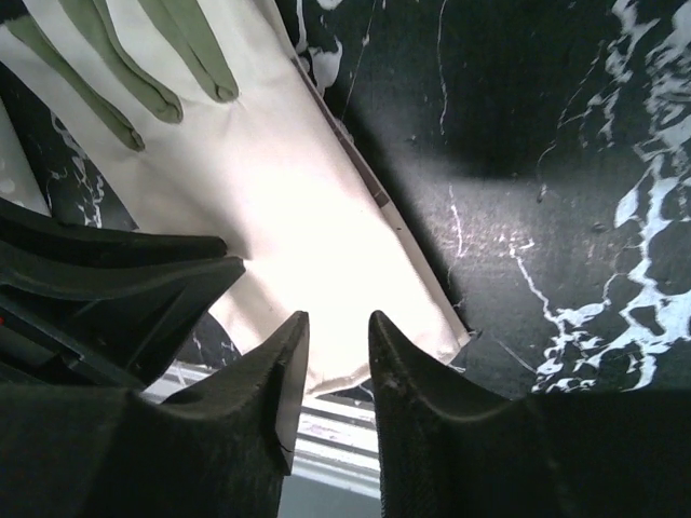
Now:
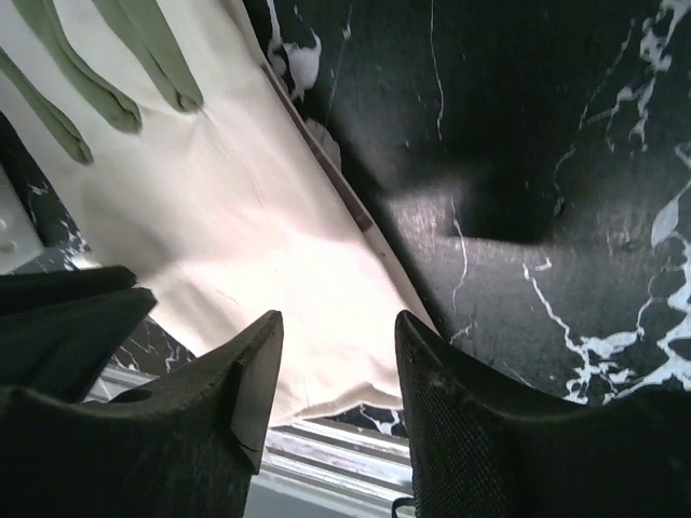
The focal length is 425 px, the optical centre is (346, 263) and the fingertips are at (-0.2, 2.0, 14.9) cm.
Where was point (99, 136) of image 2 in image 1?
[148, 126]
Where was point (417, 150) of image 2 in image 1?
[422, 144]
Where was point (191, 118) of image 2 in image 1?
[228, 107]
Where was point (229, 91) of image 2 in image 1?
[263, 81]
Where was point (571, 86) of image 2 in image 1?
[552, 93]
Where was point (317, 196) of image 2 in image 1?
[341, 176]
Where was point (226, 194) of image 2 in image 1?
[260, 176]
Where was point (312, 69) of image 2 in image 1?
[333, 70]
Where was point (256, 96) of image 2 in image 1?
[287, 86]
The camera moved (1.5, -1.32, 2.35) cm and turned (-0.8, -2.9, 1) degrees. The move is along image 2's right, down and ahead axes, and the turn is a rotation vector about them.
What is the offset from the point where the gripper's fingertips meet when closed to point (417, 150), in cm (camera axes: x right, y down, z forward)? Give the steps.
In image 1: (422, 144)
Lens distortion: small
Without the rotation = (422, 144) rotated by (0.8, 2.9, -1) degrees = (443, 135)
Parallax in x = 443 − 417 = 26 px
Pixels from centre = 443 − 346 = 97 px
Depth = (focal length × move right − pixels from centre × move ahead) ÷ parallax = (425 × 1.5 − 97 × 2.35) ÷ 26 = (637.5 − 227.95) ÷ 26 = 409.55 ÷ 26 = 15.8 cm
Right of the camera = (x − centre x) × depth ÷ focal length = (417 − 346) × 15.8 ÷ 425 = 2.6 cm
Down from the camera = (y − centre y) × depth ÷ focal length = (150 − 263) × 15.8 ÷ 425 = -4.2 cm
Offset = (right, down, depth) − fingertips = (2.6, -4.2, 15.8) − (-0.2, 2.0, 14.9) = (2.8, -6.2, 0.9) cm
Is that point where the fingertips would close? no
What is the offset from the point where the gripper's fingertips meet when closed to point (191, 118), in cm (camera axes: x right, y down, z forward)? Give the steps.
In image 1: (228, 107)
Lens distortion: small
Without the rotation = (228, 107) rotated by (0.8, 2.9, -1) degrees = (248, 104)
Parallax in x = 248 − 191 = 57 px
Pixels from centre = 248 − 346 = -98 px
Depth = (focal length × move right − pixels from centre × move ahead) ÷ parallax = (425 × 1.5 − (-98) × 2.35) ÷ 57 = (637.5 − (-230.3)) ÷ 57 = 867.8 ÷ 57 = 15.2 cm
Right of the camera = (x − centre x) × depth ÷ focal length = (191 − 346) × 15.2 ÷ 425 = -5.5 cm
Down from the camera = (y − centre y) × depth ÷ focal length = (118 − 263) × 15.2 ÷ 425 = -5.2 cm
Offset = (right, down, depth) − fingertips = (-5.5, -5.2, 15.2) − (-0.2, 2.0, 14.9) = (-5.3, -7.2, 0.3) cm
Is that point where the fingertips would close? no
